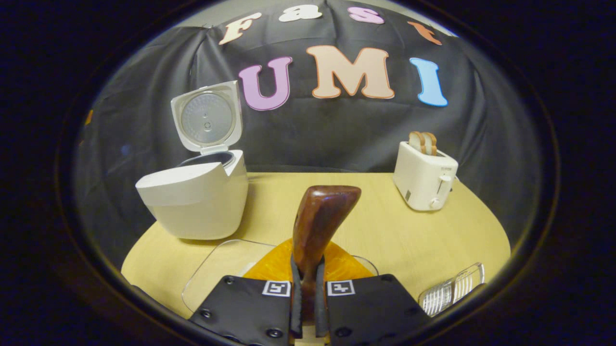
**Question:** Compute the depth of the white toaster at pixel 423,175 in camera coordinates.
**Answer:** 31 centimetres

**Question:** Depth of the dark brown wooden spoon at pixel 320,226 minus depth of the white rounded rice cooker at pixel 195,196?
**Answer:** -12 centimetres

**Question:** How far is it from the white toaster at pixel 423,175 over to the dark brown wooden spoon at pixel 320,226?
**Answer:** 37 centimetres

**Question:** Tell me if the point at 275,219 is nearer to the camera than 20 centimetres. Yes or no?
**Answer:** no

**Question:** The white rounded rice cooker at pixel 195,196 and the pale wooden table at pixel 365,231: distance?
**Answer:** 35 centimetres

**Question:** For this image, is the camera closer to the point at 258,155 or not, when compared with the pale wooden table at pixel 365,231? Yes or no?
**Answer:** no

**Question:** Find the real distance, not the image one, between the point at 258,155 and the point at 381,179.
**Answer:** 59 centimetres

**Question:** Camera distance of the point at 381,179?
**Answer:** 54 centimetres

